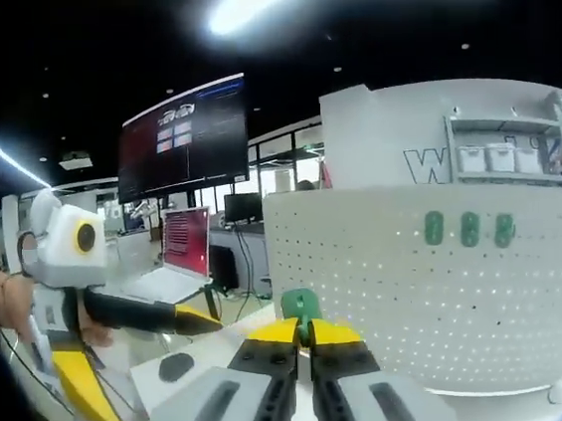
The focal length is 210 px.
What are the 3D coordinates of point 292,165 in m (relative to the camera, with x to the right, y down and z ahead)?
(0.238, -0.924, 4.285)

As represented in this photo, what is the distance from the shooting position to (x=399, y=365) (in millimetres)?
251

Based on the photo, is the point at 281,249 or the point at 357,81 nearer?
the point at 281,249

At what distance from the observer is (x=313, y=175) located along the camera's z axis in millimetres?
3961

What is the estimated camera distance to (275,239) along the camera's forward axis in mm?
423

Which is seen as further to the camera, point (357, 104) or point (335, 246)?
point (357, 104)

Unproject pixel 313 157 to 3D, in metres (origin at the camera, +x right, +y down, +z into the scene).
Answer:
(0.619, -1.019, 3.940)

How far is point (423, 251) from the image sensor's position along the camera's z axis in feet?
0.754

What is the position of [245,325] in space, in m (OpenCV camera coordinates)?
(-0.115, 0.345, 0.562)

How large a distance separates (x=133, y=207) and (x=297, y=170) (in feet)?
12.601

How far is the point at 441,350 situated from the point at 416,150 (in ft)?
8.681

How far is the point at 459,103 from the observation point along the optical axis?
5.449ft

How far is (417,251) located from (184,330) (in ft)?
0.951

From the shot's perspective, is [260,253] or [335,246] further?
[260,253]

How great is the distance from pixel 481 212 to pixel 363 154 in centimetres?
265.3

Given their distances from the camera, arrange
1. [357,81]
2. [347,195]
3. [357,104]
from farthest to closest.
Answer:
[357,104] > [357,81] > [347,195]

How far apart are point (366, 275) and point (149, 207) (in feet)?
15.791

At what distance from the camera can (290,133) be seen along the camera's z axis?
13.861 feet

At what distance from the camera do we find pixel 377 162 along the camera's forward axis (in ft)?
8.151

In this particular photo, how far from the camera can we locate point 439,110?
74.12 inches

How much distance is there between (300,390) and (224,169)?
0.581 metres

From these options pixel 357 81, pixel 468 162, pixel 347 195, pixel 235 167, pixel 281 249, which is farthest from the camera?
pixel 357 81

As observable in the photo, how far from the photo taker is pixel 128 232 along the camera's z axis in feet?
12.156
